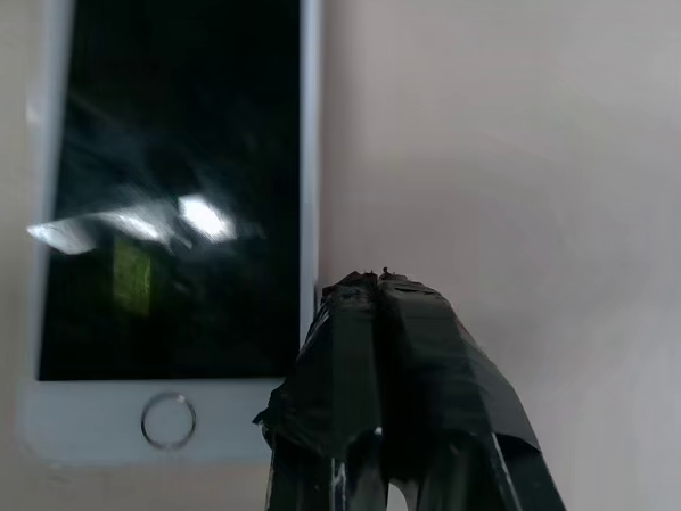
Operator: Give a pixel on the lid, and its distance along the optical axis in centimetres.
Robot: I can't find the lid in this picture.
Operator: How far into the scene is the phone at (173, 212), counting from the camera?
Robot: About 9.7 cm
